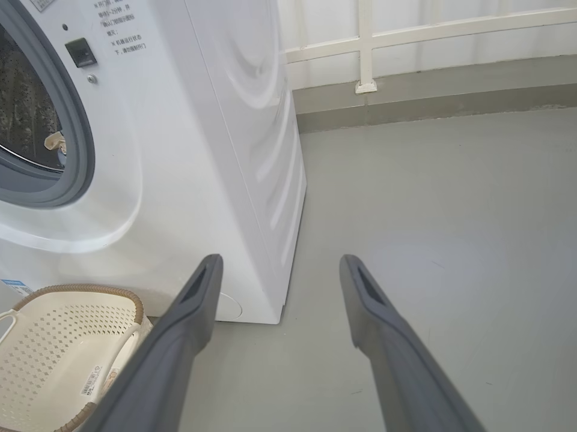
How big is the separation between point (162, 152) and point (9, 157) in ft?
1.125

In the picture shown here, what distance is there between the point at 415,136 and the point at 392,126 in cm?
8.7

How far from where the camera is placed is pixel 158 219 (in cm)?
34.2

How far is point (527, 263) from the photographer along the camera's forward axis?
0.483m

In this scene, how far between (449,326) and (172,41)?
0.488 meters

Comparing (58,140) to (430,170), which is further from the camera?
(430,170)

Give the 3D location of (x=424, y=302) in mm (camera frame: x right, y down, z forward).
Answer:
(214, 137, 468)

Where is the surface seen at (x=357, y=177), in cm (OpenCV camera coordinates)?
(17.6, -9.5, 74.8)

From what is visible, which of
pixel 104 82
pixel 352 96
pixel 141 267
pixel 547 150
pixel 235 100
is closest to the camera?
pixel 104 82

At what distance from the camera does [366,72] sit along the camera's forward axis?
89.6cm

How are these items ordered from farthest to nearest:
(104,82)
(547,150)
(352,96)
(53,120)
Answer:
(352,96) → (547,150) → (53,120) → (104,82)

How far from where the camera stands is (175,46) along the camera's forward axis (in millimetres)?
222

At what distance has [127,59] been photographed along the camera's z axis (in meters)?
0.222

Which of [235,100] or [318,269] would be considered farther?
[318,269]

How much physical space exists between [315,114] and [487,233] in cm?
57.0

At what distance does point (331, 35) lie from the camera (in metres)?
0.880

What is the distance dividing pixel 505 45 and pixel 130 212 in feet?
3.786

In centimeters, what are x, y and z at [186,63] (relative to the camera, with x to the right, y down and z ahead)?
(-8.5, -12.7, 23.6)

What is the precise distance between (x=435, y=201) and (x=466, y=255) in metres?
0.152

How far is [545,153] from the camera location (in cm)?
67.8

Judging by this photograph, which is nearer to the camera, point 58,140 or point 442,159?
point 58,140

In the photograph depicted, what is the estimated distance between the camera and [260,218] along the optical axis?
1.308 ft

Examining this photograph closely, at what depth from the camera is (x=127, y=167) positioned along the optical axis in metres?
0.312
